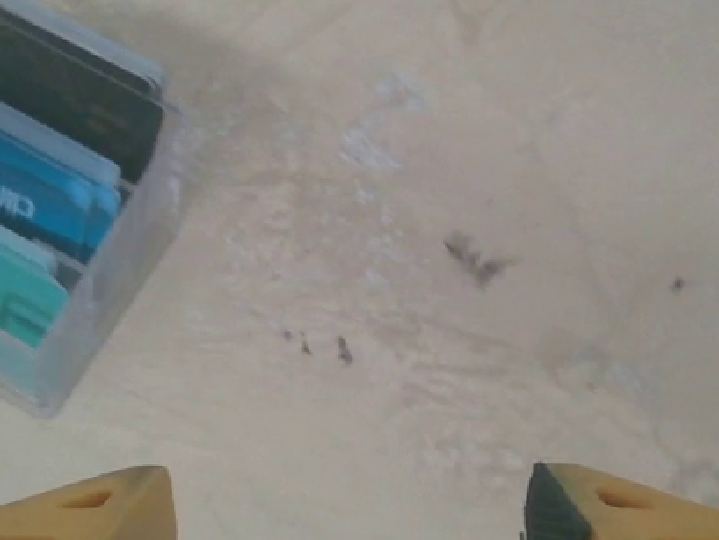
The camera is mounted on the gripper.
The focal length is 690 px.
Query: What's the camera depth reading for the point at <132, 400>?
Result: 278 millimetres.
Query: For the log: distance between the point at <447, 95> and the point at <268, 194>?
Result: 106 millimetres.
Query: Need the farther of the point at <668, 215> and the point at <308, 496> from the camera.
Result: The point at <668, 215>.
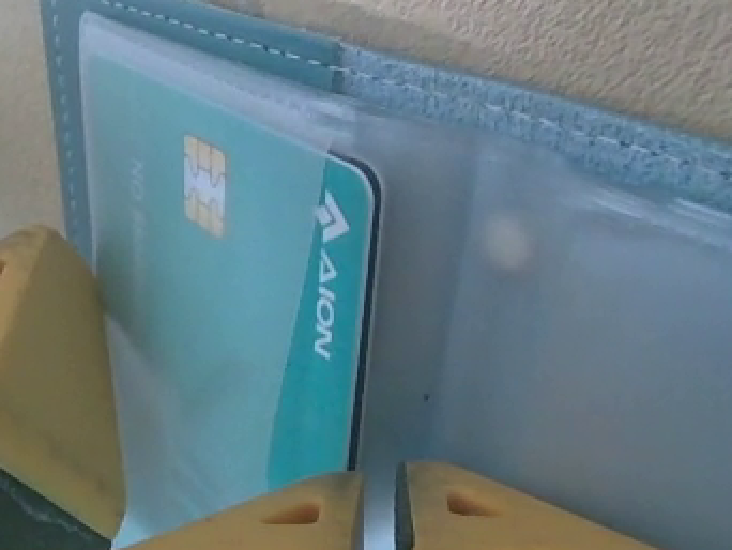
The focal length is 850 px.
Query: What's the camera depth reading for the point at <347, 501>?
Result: 84 millimetres.
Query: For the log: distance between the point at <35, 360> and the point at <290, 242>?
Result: 36 millimetres.
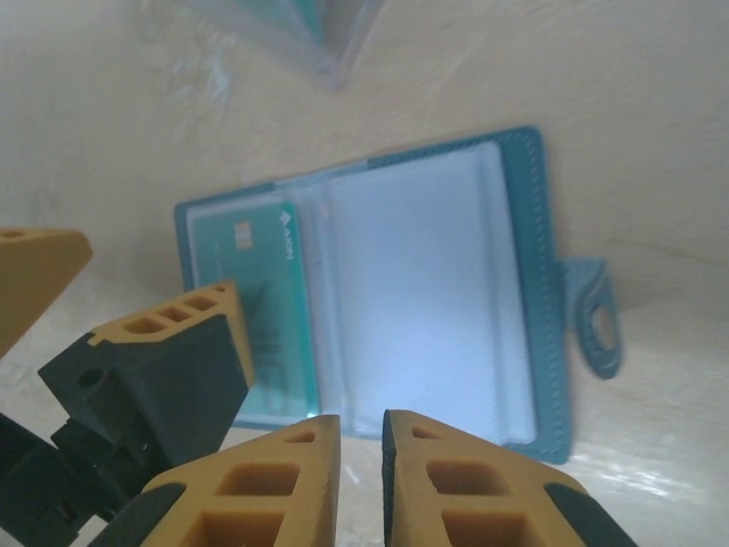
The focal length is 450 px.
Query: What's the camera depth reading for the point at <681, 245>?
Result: 124 millimetres.
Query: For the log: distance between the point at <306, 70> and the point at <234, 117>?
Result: 40 millimetres.
